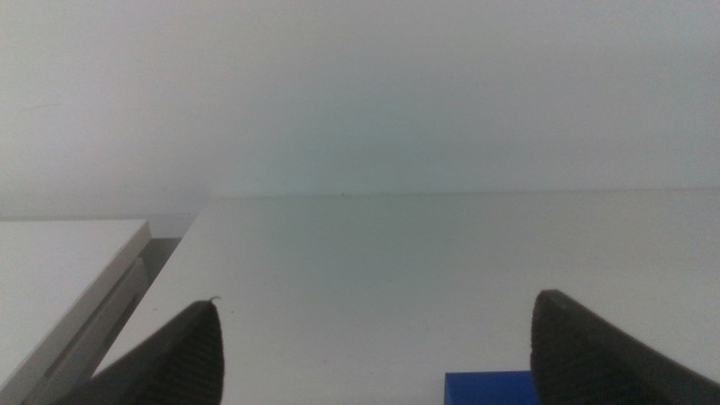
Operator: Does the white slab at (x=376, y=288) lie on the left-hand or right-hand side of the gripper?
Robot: Right
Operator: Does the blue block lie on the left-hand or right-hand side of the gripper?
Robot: Right
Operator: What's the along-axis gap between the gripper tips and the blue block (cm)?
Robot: 13.8 cm
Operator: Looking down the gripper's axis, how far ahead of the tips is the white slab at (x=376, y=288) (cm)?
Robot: 31.0 cm
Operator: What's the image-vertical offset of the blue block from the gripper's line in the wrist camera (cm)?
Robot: 13.5 cm down
